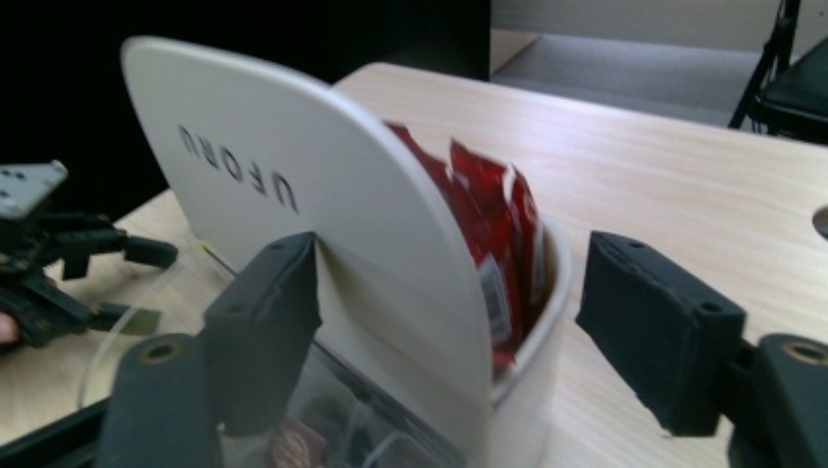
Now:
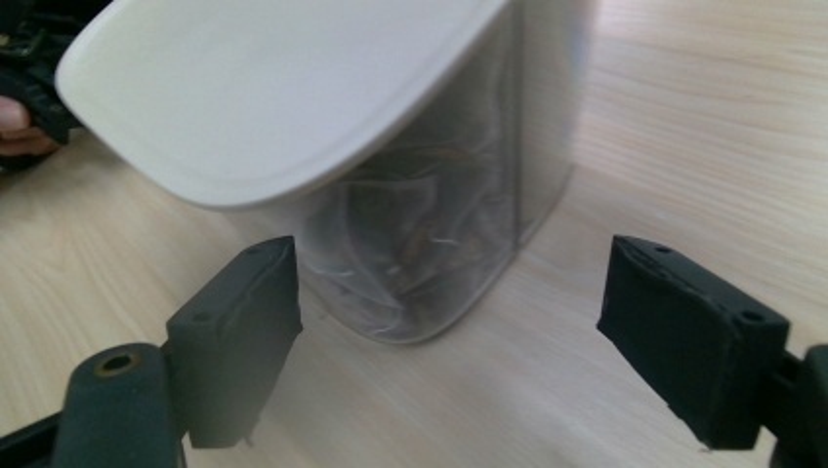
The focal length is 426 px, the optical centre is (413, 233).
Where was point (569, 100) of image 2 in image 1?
[535, 427]
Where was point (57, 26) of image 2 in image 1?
[66, 224]
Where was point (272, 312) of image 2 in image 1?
on the gripper
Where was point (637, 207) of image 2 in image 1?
out of view
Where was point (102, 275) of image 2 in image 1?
out of view
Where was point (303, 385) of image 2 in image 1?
out of view
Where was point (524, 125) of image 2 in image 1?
out of view
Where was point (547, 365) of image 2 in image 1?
out of view
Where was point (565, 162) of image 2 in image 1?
[537, 448]
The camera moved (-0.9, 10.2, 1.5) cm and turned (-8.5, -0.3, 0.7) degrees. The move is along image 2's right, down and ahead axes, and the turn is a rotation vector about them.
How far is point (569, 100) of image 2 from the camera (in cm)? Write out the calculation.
Same point in image 1: (535, 427)
Lens distortion: small
With the camera's turn undone = (535, 427) rotated by (8.5, 0.3, -0.7) degrees = (533, 354)
Shift in y = 354 - 100 = 254 px
Pixels from centre = 354 - 233 = 121 px
Depth = (focal length * move down - pixels from centre * move ahead) / shift = (426 * 10.2 - 121 * 1.5) / 254 = (4345.2 - 181.5) / 254 = 4163.7 / 254 = 16.4 cm
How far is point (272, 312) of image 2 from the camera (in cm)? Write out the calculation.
Same point in image 1: it moves with the camera, so can't triangulate
Estimated depth ~ 8.3 cm
